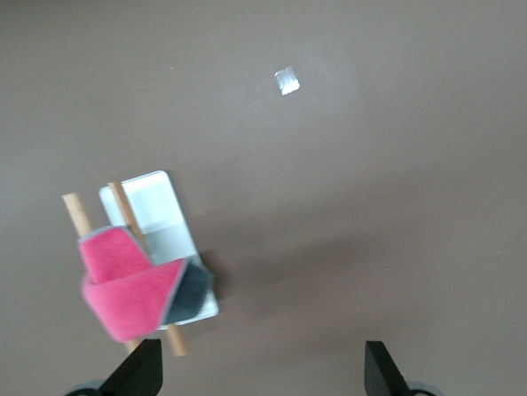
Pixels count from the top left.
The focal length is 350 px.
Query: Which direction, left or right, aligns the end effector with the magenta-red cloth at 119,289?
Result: left
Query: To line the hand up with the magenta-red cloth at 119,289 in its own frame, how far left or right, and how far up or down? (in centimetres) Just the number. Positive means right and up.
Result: -18.7, -4.4
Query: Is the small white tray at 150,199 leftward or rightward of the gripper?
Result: left
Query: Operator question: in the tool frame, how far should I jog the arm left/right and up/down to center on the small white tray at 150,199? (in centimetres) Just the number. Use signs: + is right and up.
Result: -19.6, 5.8
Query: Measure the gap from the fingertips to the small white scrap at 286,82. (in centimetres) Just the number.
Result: 40.9
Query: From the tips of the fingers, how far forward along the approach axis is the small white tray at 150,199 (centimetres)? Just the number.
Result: 35.9
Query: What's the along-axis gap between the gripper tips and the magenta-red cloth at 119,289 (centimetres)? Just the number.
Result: 23.5
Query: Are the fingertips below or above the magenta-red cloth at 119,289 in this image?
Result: below
